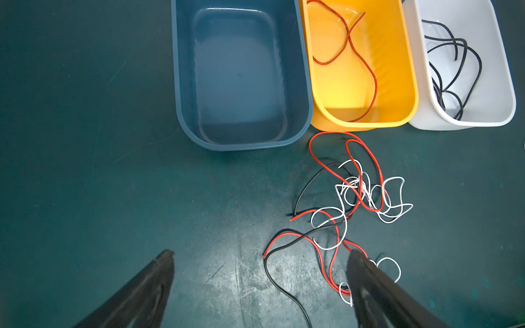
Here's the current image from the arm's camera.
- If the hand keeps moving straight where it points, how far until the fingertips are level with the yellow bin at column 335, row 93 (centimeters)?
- 26.4 cm
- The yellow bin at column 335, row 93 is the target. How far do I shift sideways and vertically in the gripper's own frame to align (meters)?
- 0.134 m right, 0.038 m up
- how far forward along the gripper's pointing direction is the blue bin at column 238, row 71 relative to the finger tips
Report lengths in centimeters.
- 25.5 cm
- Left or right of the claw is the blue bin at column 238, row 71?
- left
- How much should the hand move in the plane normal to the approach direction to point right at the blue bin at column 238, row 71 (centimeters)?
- 2.8 cm left, 7.1 cm up
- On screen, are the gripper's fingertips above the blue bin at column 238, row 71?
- no
